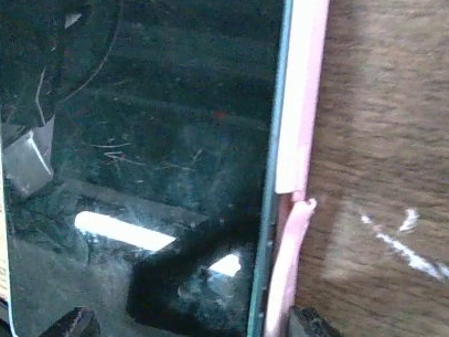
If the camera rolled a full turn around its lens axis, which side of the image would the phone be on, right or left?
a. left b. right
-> a
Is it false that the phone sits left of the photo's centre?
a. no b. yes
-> a
